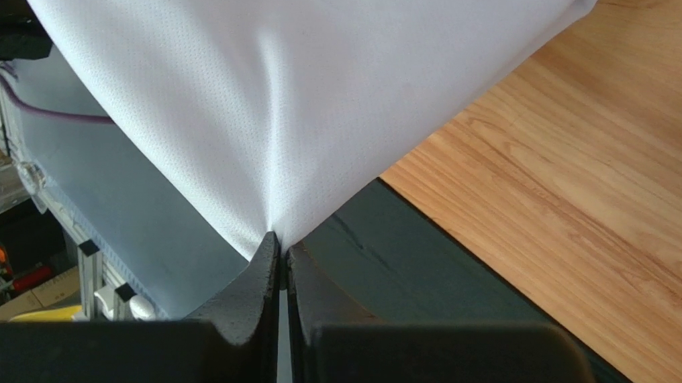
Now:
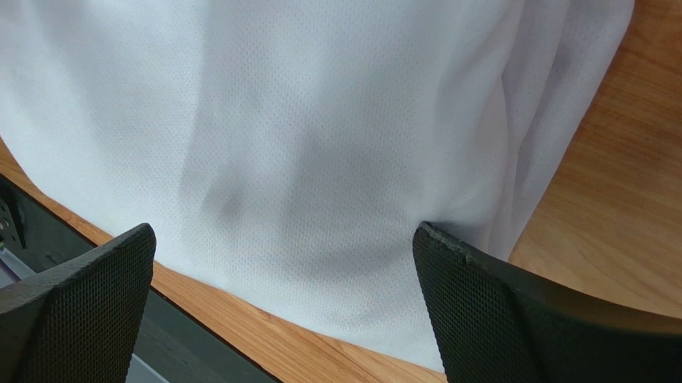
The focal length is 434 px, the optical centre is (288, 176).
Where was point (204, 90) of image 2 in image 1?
out of view
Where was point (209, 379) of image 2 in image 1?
hidden
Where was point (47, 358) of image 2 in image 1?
on the gripper
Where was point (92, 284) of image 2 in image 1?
on the gripper
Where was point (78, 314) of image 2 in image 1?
on the gripper
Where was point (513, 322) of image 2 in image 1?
on the gripper
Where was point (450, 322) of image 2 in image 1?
on the gripper
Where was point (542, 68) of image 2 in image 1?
out of view
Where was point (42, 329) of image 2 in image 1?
on the gripper
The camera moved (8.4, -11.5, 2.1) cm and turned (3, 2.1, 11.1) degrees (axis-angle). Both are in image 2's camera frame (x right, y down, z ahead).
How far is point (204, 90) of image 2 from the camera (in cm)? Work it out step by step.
Same point in image 1: out of view, so can't triangulate
Depth by eye ≈ 15.0 cm
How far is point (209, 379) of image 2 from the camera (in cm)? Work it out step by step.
Same point in image 1: hidden, so can't triangulate
Depth by eye ≈ 33.7 cm
